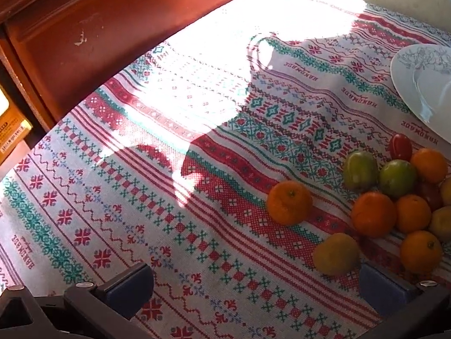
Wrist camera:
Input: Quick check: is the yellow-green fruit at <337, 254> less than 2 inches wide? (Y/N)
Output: Y.
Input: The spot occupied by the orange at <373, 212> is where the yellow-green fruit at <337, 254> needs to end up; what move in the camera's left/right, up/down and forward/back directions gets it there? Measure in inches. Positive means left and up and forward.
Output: -1.1, +1.0, +0.5
